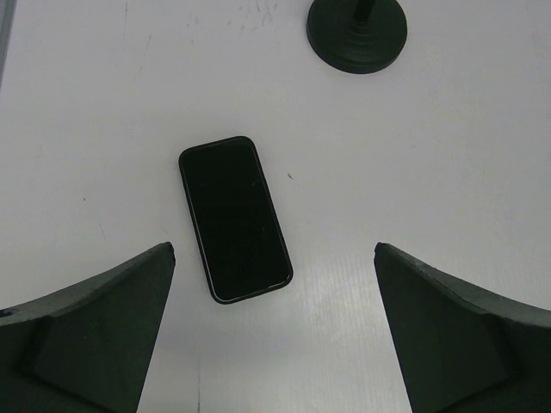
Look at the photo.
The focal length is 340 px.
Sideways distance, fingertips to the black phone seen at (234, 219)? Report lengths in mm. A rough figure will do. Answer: left 38 mm
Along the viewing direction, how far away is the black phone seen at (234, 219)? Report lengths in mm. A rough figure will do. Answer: 310 mm
